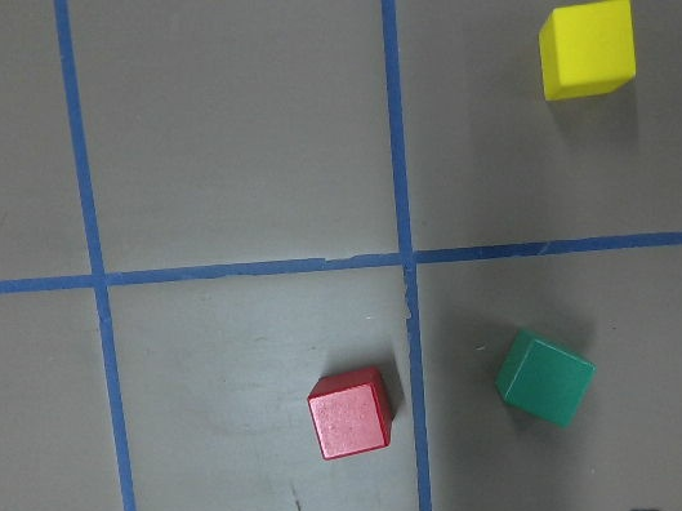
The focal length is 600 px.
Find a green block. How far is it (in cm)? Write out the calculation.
Pixel: (543, 380)
Edge pixels: (504, 361), (581, 397)
Size in the image = √((581 − 504)² + (397 − 361)²) = 85 px
Real size ≈ 6.2 cm
Distance = focal length × real size ÷ size in the image = 600 × 6.2 ÷ 85 = 43.8 cm
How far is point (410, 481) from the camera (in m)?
0.502
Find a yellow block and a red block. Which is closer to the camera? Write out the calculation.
Yellow block: at (587, 39), depth ≈ 39.5 cm
Red block: at (348, 403), depth ≈ 44.1 cm
Comparison: 39.5 < 44.1
Closer to the camera: yellow block
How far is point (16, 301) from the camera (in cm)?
47.8
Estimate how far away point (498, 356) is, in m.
0.478
